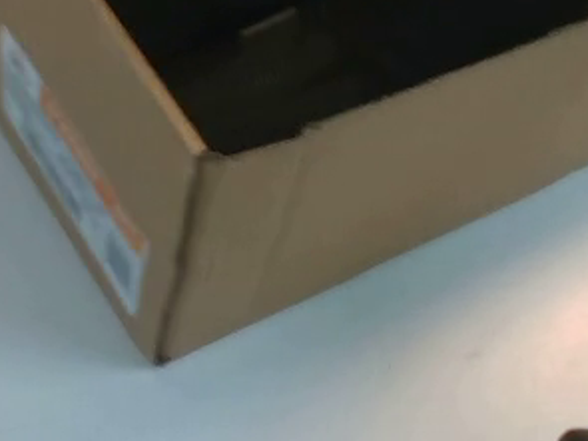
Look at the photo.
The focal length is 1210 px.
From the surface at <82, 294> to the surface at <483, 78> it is 17 cm.
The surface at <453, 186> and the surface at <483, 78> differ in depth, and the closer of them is the surface at <483, 78>.
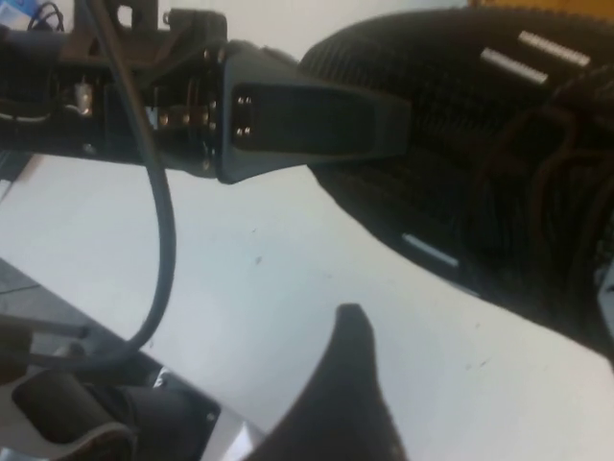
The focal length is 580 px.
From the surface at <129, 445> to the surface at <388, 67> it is 34 cm.
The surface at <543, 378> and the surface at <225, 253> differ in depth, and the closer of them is the surface at <543, 378>.
